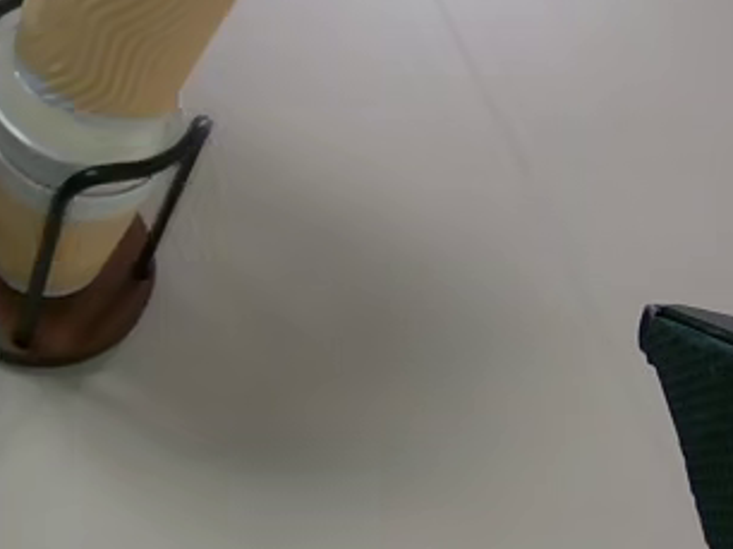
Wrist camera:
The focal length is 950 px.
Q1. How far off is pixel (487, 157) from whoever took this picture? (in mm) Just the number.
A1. 553

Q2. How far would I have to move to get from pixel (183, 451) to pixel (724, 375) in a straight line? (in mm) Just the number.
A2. 308

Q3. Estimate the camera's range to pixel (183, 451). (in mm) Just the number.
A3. 378

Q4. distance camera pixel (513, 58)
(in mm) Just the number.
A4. 612

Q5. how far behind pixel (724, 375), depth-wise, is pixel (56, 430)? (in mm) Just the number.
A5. 262

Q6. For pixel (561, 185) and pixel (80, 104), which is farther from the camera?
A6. pixel (561, 185)

